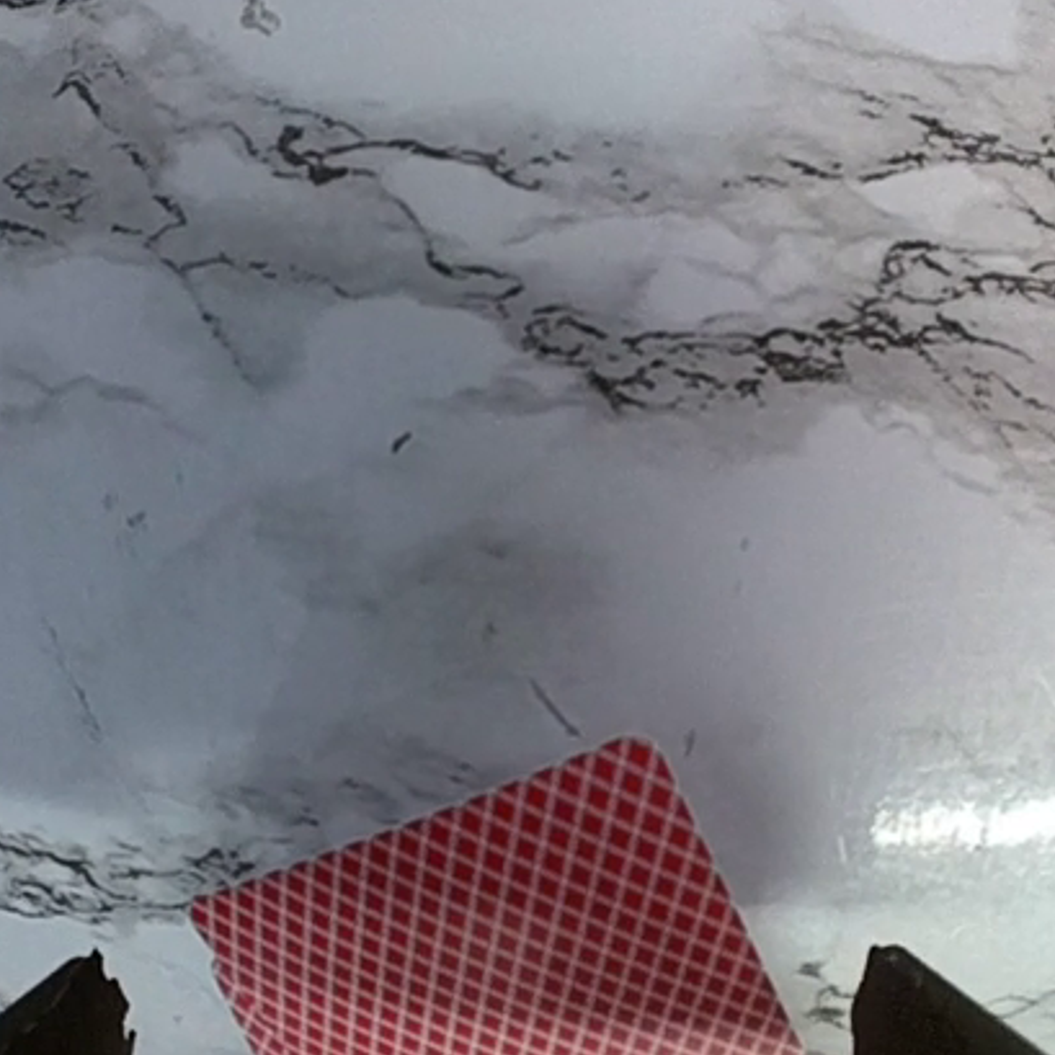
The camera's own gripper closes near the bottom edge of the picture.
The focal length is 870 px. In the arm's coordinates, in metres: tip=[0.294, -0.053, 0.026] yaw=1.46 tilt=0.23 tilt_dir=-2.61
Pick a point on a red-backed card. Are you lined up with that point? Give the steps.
Red-backed card: pixel (509, 981)
Where the gripper would land: (494, 974)
Gap right in the picture ≈ 0.002 m
Gap up in the picture ≈ -0.001 m
Picture right, in the arm's axes = (cos(yaw), sin(yaw)) = (cos(1.46), sin(1.46)) = (0.111, 0.994)
Picture up, in the arm's axes = (-sin(yaw), cos(yaw)) = (-0.994, 0.111)
Move = gap right × picture right + gap up × picture up = 0.002 × (0.111, 0.994) + (-0.001) × (-0.994, 0.111) = (0.001, 0.002) m
Goal = tip + move = (0.294, -0.053) + (0.001, 0.002) = (0.295, -0.051) m
Length of the move = √(0.001² + 0.002²) = 0.002 m
Lined up (within 0.02 m)? 0.002 < 0.02, so yes
